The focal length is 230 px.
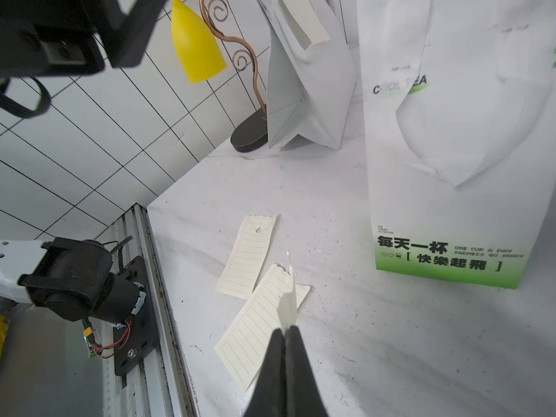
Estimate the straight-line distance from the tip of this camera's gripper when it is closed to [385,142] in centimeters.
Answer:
15.9

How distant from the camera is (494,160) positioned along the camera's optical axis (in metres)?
0.16

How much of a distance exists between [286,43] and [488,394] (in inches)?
16.18

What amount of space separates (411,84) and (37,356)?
69.2cm

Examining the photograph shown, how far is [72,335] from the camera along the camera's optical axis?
432 mm

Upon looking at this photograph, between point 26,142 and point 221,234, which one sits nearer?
point 221,234

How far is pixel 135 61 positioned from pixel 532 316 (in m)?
0.37

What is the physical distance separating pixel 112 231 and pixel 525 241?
733 mm

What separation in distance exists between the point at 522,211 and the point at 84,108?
0.69 m

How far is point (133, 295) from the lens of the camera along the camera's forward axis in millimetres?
381

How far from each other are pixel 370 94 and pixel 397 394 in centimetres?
24.4

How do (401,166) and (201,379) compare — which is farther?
(201,379)

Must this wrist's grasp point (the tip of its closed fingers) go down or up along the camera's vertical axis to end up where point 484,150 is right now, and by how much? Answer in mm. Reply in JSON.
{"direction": "up", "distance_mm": 87}

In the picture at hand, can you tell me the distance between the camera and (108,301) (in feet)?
1.15

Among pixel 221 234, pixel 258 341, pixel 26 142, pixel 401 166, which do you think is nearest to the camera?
pixel 401 166

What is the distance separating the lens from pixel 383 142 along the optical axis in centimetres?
18.7

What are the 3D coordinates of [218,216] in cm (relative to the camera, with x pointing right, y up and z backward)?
(-11.5, -1.4, -45.9)

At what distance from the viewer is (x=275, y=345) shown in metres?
0.08

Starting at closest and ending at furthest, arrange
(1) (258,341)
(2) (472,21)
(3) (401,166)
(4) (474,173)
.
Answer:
(2) (472,21)
(4) (474,173)
(3) (401,166)
(1) (258,341)

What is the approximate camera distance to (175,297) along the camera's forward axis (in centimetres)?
38.6

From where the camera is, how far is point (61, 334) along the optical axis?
448mm

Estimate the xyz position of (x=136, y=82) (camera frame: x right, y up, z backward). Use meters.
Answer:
(-0.307, 0.256, -0.516)

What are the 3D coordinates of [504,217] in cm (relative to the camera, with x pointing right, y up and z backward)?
(17.4, -0.6, -17.4)

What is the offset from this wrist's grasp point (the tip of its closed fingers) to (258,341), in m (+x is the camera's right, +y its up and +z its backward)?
(-0.028, -0.101, -0.191)

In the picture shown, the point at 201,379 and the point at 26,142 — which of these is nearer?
the point at 201,379

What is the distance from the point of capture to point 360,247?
0.30 m

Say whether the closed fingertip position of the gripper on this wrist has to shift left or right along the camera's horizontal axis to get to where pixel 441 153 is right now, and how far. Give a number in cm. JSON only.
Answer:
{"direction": "right", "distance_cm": 11.8}
